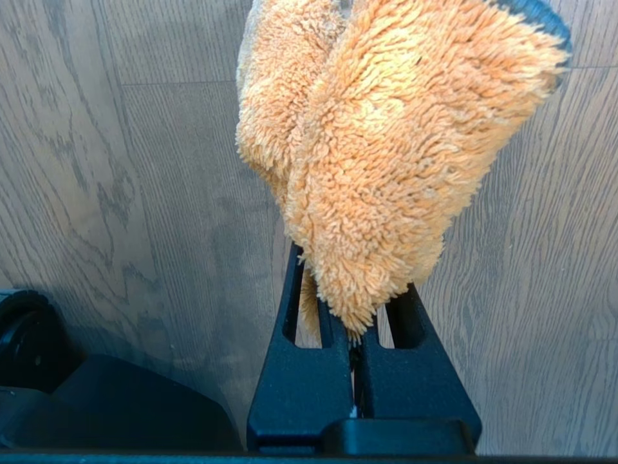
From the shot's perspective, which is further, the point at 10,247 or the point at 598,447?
the point at 598,447

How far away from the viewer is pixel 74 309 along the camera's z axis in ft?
1.584

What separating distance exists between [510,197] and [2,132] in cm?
50.2

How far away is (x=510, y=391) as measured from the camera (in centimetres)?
53.5

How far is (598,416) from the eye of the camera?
0.549 meters

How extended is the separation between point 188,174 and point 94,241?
13.4cm

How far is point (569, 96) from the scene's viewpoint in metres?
0.375

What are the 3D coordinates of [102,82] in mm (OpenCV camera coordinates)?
(-188, -135, 373)

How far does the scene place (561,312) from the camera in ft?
1.570

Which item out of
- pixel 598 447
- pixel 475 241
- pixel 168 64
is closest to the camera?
pixel 168 64

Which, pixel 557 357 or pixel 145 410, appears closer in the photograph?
pixel 145 410

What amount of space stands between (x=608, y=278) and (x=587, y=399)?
18.8 centimetres

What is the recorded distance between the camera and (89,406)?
0.392 m

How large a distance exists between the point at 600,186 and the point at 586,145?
0.049 m

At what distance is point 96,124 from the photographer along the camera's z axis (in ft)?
1.279

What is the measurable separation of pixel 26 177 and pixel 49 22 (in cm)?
15.2

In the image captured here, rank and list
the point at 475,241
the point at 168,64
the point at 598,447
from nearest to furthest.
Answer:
1. the point at 168,64
2. the point at 475,241
3. the point at 598,447

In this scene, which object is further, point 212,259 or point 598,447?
point 598,447

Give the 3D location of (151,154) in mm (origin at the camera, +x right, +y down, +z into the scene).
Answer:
(-154, -75, 403)

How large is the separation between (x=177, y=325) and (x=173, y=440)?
0.127 meters

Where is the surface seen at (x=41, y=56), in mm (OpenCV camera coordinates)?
(-238, -156, 363)

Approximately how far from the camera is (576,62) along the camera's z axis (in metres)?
0.362

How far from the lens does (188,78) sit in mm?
371
